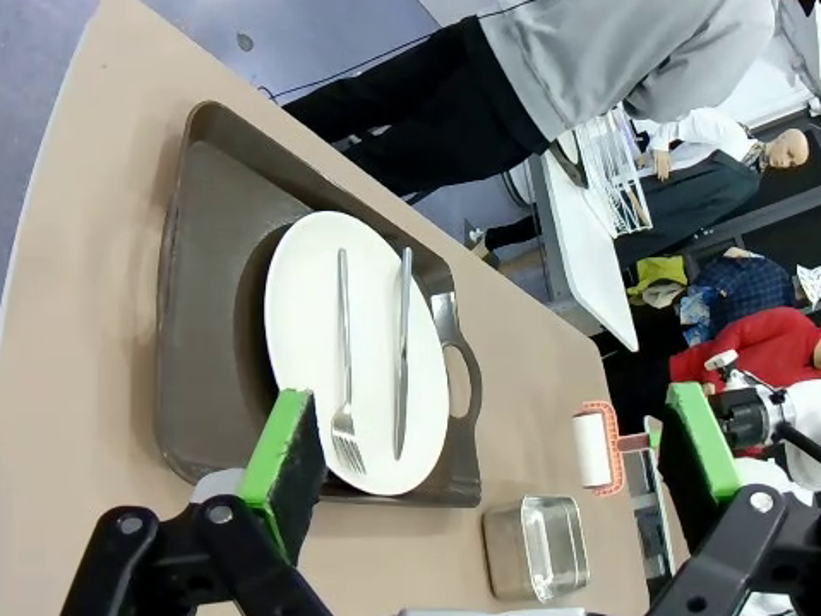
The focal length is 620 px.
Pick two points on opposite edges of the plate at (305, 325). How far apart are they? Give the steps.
True size ~ 25.0 cm
Edges: (313, 213), (397, 494)
Size in the image = sqrt((397 - 313)**2 + (494 - 213)**2) = 293 px
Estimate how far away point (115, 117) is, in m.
0.377
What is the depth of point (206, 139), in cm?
45.2
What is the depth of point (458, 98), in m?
1.188
